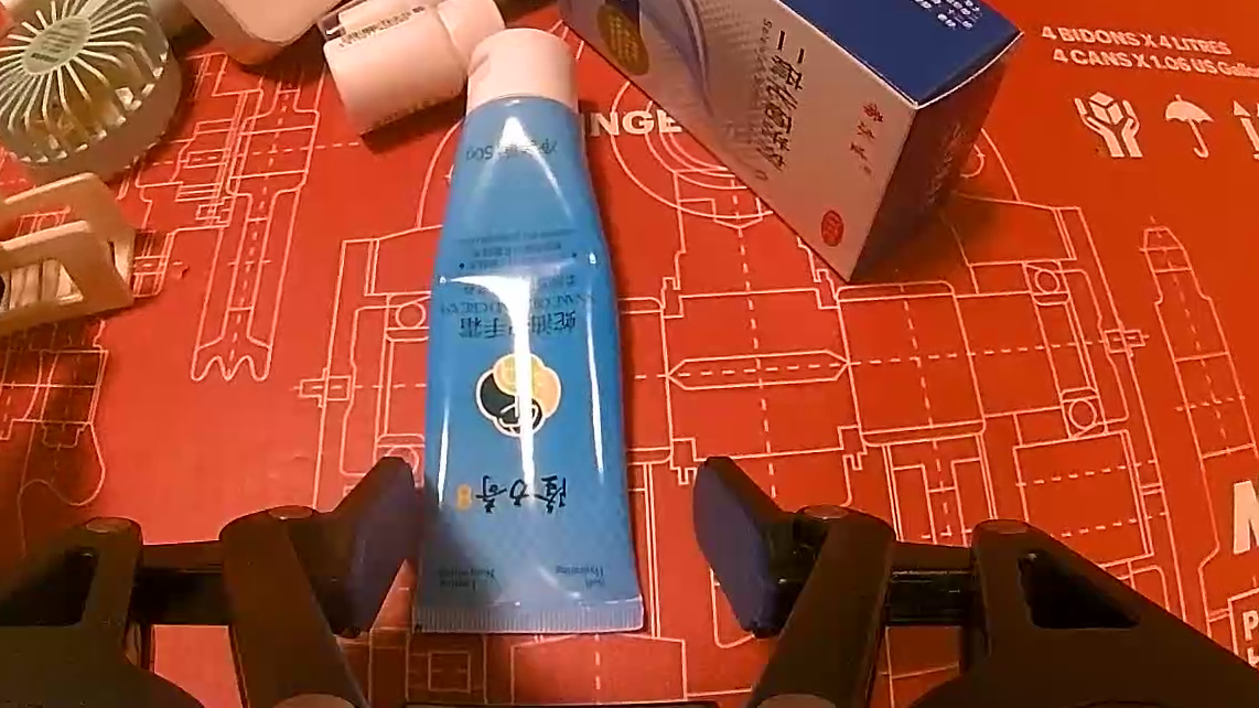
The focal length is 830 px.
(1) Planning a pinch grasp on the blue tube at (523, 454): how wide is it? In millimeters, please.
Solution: 41
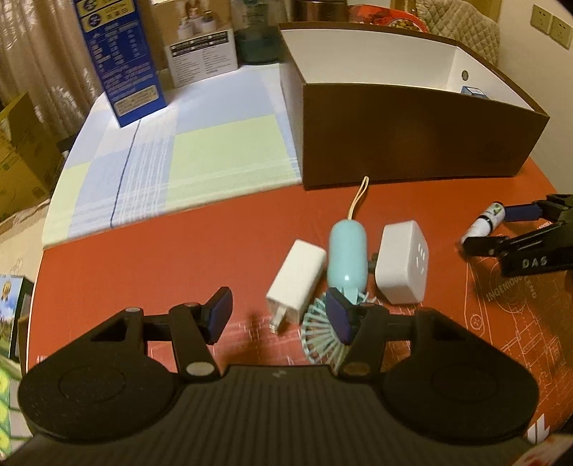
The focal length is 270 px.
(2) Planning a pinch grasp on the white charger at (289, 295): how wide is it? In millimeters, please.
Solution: 29
